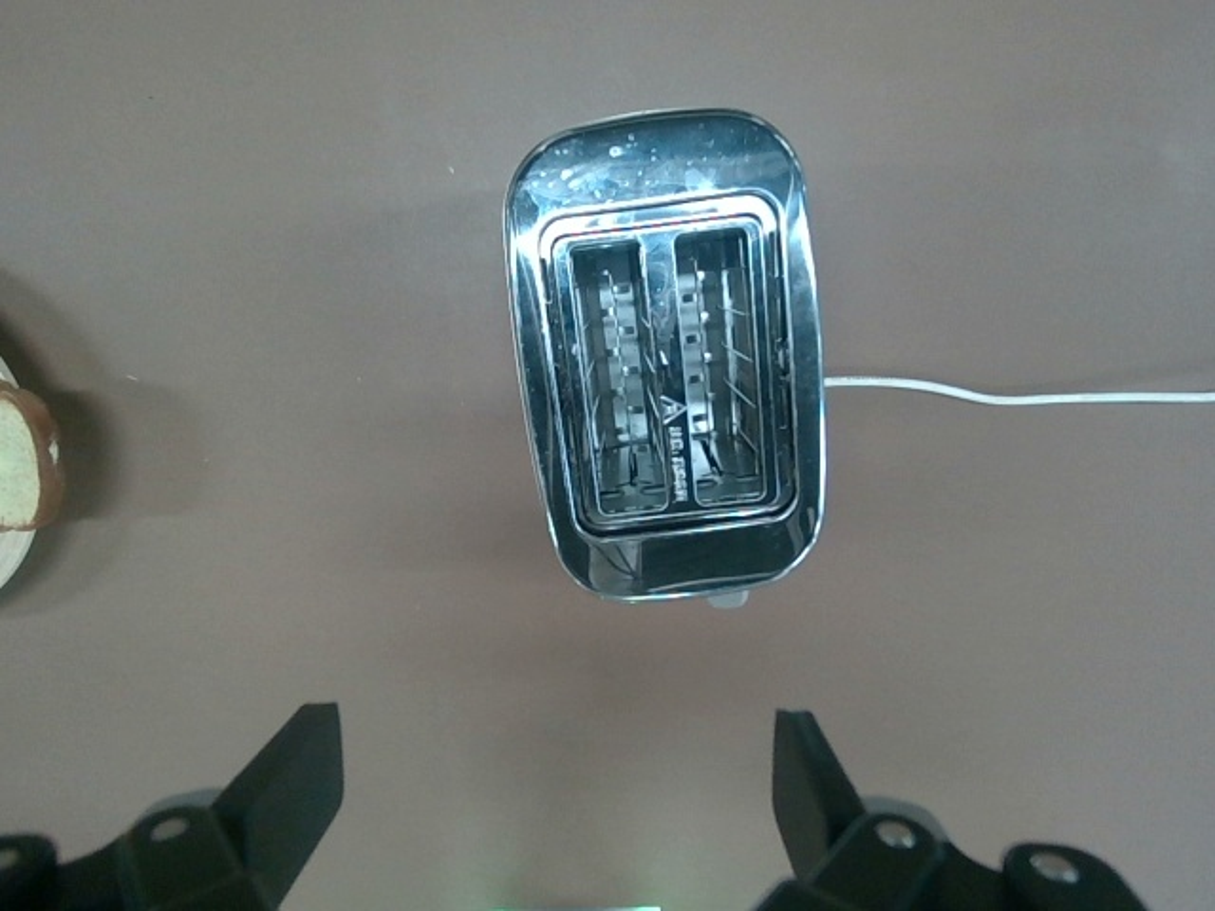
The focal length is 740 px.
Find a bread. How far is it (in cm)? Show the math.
Pixel: (31, 479)
Edge pixels: (32, 395), (32, 528)
Size in the image = 528 - 395 = 133 px
Physical size ~ 9.4 cm
Depth = focal length * physical size / size in the image = 740 * 9.4 / 133 = 52.3 cm
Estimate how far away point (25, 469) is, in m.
0.505
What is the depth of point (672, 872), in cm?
66.5
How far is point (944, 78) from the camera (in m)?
0.509
